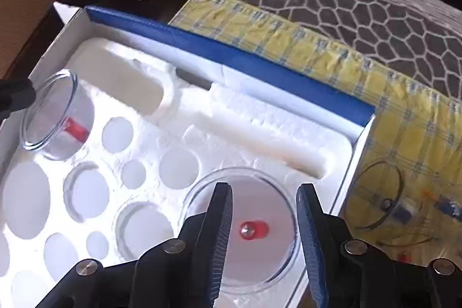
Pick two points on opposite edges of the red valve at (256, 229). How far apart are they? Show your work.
Physical size ≈ 1.9 cm
Edge pixels: (238, 231), (269, 228)
Size in the image = √((269 - 238)² + (231 - 228)²) = 31 px
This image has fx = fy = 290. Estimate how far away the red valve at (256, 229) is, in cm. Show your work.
Depth = focal length · physical size / size in the image = 290 · 1.9 / 31 = 17.8 cm
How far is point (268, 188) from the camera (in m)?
0.18
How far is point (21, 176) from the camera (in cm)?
17.1
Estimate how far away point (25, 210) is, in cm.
16.1
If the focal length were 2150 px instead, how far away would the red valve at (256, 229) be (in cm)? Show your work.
Depth = focal length · physical size / size in the image = 2150 · 1.9 / 31 = 131.8 cm
